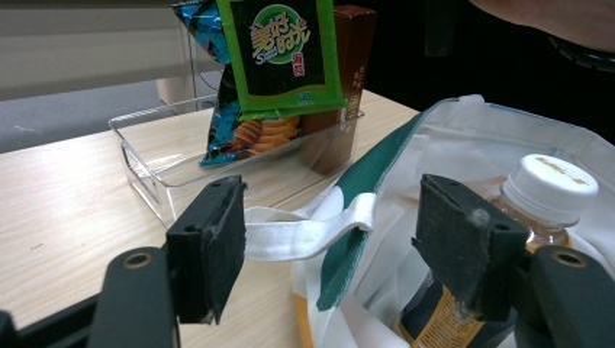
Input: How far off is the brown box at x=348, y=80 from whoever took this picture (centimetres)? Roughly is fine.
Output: 35 cm
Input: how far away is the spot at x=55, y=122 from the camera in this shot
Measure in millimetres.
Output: 1761 mm
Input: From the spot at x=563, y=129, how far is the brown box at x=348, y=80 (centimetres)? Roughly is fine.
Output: 21 cm
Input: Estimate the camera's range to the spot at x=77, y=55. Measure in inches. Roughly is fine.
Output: 51 in
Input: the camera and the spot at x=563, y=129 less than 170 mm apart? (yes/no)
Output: no
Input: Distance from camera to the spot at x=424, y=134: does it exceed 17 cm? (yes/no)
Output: yes
